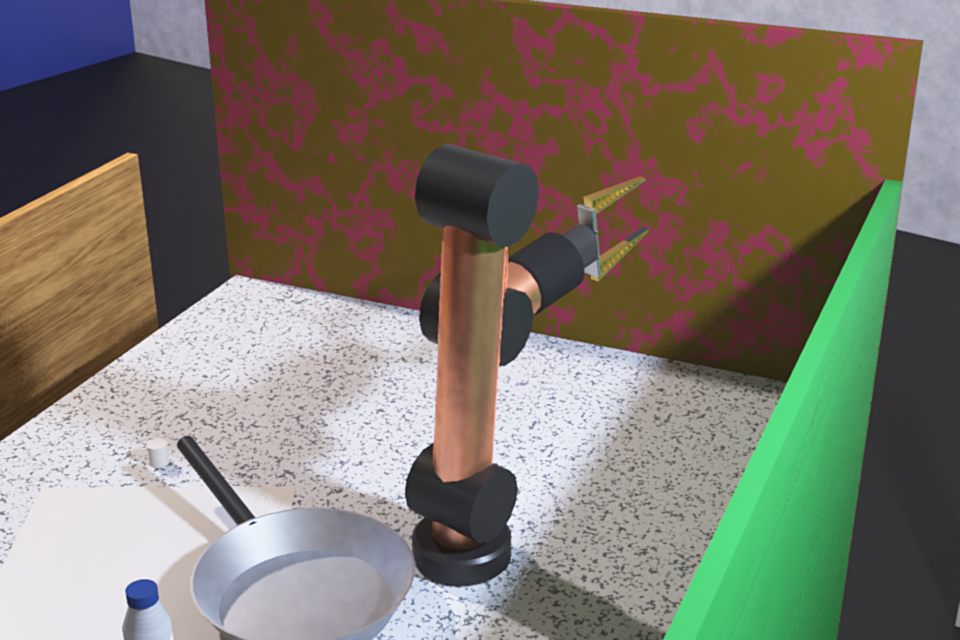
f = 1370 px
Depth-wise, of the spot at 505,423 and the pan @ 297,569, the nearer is the pan @ 297,569.
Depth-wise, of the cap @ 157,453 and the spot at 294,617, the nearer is the spot at 294,617.
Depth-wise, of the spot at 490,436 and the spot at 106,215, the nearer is the spot at 490,436.
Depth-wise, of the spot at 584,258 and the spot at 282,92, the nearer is the spot at 584,258.
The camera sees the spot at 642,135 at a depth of 1.87 m.
